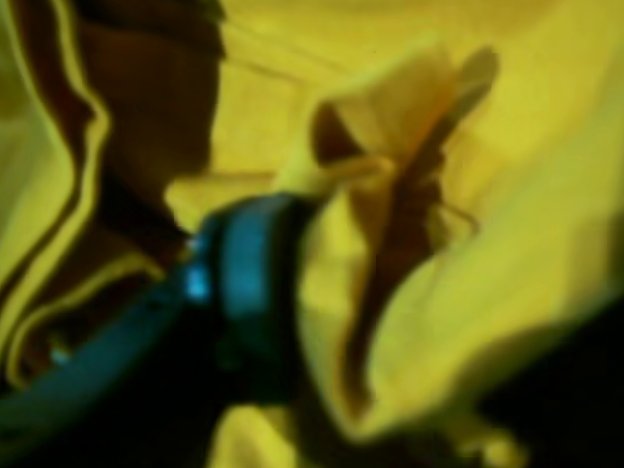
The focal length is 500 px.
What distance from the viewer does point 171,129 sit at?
0.140 meters

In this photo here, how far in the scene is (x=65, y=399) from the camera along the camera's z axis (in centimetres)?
6.3

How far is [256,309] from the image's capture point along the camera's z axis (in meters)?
0.084

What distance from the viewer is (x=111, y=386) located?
0.211ft
